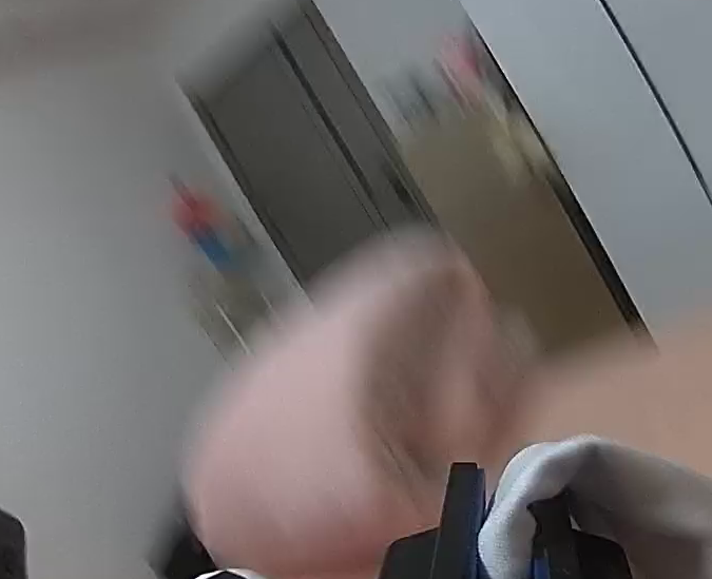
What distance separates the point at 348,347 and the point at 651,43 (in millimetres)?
1025

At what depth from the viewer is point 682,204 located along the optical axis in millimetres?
1470

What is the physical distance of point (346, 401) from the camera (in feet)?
3.18

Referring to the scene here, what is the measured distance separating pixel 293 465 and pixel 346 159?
129.8cm

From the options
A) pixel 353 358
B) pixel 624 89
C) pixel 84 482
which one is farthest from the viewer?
pixel 84 482

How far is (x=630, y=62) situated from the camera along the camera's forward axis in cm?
140.0

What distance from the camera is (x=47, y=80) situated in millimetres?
2151

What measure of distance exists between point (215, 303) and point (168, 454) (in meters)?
0.58

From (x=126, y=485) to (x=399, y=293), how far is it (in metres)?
1.43

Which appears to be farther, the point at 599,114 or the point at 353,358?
the point at 599,114

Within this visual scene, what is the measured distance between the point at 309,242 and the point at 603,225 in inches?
43.28

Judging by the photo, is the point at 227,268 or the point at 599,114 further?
the point at 227,268

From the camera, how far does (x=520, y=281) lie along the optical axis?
1937mm

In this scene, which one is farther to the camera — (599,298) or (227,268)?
(227,268)

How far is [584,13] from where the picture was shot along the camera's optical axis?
1409 millimetres

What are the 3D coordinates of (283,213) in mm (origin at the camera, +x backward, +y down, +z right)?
(-2357, -275, -271)

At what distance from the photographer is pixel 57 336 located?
79.38 inches

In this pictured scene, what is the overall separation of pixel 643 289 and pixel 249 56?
1498 millimetres

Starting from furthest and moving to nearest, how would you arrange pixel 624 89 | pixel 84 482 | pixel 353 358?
pixel 84 482, pixel 624 89, pixel 353 358

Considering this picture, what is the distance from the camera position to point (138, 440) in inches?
83.37

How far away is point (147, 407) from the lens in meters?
2.17

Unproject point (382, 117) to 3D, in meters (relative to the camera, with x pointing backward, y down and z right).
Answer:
(-1.939, -0.524, 0.069)

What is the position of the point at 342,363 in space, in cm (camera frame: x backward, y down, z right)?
(-101.5, 11.5, -2.3)
